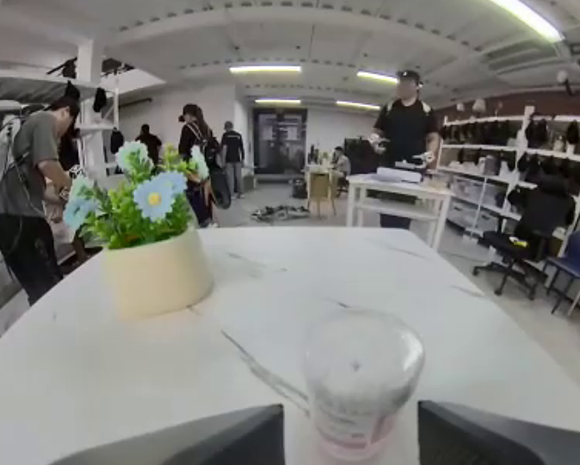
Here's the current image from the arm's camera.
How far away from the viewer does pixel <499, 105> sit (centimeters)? Estimated at 258.3 cm.
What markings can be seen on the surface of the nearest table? It is white with thin, grey, marble-like streaks.
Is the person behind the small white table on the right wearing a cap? Yes, a dark cap.
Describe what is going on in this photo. A gripper reaches toward a clear plastic container on a white table, with a pale pot of artificial-looking flowers nearby. Behind the table is a large, bright workroom where several people are standing or working. Shelves full of items line the right side, and long lights hang on the ceiling.
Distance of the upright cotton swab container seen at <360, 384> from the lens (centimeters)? About 7.3 cm from the camera.
